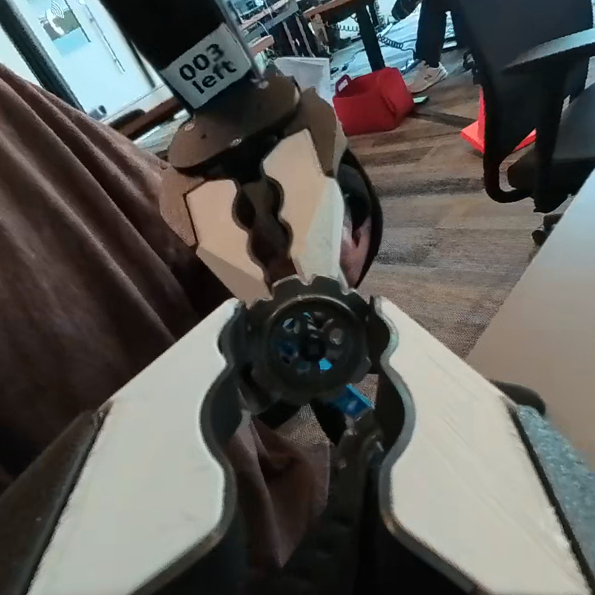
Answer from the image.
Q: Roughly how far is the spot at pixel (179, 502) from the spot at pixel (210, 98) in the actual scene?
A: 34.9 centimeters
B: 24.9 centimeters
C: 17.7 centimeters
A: B: 24.9 centimeters
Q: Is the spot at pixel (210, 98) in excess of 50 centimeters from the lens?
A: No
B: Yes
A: A: No
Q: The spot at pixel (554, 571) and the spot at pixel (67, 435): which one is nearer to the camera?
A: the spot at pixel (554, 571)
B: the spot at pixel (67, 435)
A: A: the spot at pixel (554, 571)
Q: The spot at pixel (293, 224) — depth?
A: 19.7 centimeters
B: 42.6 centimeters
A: A: 19.7 centimeters
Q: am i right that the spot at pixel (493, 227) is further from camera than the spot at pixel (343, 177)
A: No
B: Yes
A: B: Yes
